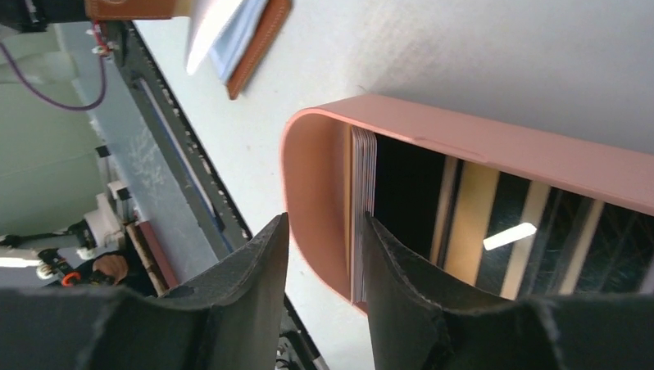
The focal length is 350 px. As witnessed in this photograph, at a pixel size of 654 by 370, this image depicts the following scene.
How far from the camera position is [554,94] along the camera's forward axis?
0.120m

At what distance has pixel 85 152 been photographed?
1557mm

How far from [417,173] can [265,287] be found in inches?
3.71

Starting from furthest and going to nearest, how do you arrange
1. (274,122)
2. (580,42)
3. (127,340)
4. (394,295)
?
(274,122), (580,42), (394,295), (127,340)

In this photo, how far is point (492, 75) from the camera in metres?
0.133

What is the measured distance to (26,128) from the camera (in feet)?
4.346

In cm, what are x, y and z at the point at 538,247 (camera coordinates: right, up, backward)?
(7.8, -2.3, -13.0)

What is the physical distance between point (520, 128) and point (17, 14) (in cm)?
54.8

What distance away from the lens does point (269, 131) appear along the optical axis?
0.884ft

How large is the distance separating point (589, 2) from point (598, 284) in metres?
0.090

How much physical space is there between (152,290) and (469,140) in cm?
100.8

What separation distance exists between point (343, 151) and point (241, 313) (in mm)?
145

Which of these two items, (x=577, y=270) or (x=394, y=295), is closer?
(x=394, y=295)

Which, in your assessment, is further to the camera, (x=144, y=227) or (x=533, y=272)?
(x=144, y=227)

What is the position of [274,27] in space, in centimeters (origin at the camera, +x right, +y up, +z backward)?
(-3.3, 9.7, -21.6)

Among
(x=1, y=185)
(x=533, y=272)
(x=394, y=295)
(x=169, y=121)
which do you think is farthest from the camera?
(x=1, y=185)

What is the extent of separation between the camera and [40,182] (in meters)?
1.552

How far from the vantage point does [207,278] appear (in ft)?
0.270

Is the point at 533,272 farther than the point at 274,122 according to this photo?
No

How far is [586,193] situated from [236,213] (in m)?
0.336

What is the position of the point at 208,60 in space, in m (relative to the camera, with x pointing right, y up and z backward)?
(-0.102, 0.108, -0.304)

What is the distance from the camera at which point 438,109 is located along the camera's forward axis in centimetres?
14.8

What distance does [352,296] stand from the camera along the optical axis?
177 millimetres
